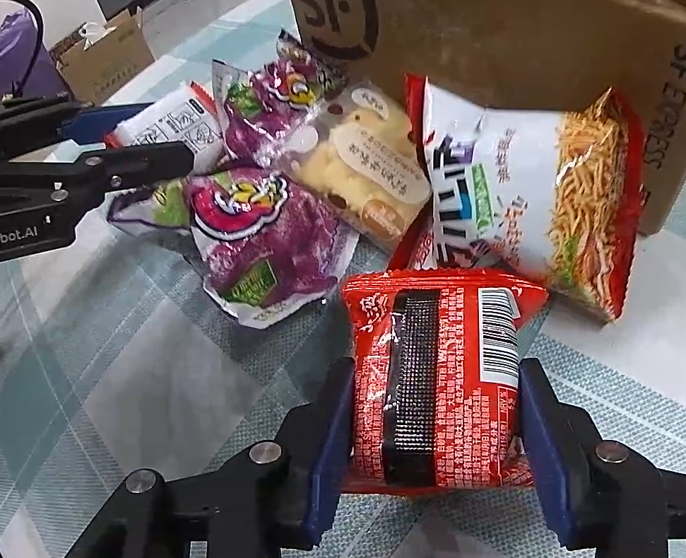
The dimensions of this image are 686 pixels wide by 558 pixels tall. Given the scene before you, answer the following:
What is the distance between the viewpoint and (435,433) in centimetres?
8.9

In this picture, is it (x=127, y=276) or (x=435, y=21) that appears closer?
(x=435, y=21)

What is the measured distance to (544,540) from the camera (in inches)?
4.45

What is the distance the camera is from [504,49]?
0.140 metres

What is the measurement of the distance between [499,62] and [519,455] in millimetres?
140

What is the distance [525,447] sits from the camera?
8.6cm

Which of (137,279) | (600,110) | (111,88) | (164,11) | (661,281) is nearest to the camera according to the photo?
(600,110)

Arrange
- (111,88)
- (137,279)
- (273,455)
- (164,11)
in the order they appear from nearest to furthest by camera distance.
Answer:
(273,455) → (137,279) → (111,88) → (164,11)

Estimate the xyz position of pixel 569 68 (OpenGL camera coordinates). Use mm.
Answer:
(77, 76, -125)

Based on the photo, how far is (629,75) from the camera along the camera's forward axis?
4.32 inches

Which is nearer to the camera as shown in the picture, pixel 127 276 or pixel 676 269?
pixel 676 269

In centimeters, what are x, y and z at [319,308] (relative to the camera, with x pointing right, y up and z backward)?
(-1.0, -1.2, -18.0)

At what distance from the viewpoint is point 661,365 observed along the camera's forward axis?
13.0 centimetres

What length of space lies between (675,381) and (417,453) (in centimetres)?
11.4

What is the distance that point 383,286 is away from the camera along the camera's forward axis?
114mm

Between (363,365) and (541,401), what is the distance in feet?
0.138

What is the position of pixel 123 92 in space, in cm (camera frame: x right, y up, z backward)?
(-22.0, 17.1, -35.1)

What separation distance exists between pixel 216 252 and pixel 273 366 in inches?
2.10

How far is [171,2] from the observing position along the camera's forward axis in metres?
2.254

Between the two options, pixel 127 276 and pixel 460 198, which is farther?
pixel 127 276

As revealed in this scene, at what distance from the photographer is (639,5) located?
3.48 inches

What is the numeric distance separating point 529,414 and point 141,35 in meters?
1.681
